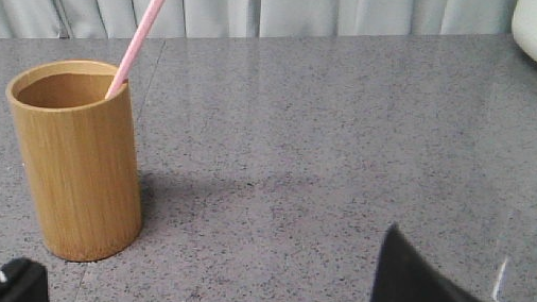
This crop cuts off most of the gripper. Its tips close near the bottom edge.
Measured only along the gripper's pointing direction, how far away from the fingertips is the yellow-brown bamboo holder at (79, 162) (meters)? 0.225
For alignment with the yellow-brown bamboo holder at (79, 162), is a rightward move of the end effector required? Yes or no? no
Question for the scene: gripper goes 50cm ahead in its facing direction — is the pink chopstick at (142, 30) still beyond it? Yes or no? no
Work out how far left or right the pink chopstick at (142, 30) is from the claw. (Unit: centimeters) left: 4.0
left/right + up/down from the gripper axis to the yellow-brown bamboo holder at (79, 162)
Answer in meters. left: 0.084; down: 0.060
